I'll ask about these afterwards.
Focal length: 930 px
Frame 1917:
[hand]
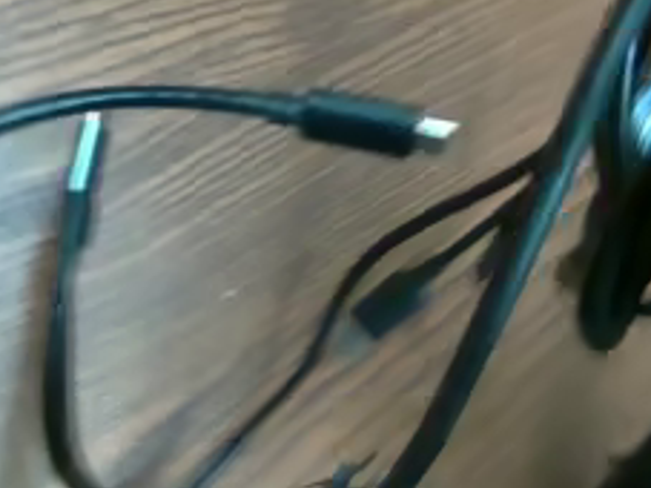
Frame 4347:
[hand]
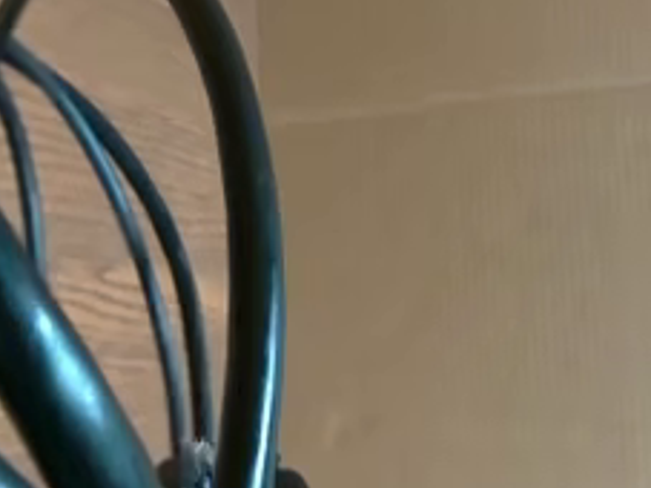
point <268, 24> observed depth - 33.5 inches
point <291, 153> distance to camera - 33.1 inches
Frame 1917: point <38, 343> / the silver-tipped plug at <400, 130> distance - 6.9 inches
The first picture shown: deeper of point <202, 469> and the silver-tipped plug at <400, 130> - the silver-tipped plug at <400, 130>
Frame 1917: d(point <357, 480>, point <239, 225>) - 4.2 inches
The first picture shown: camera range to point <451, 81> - 16.4 inches
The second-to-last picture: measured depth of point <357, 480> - 14.2 inches
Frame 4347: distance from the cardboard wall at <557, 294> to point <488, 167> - 4.5 inches
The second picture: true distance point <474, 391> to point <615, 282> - 5.5 inches
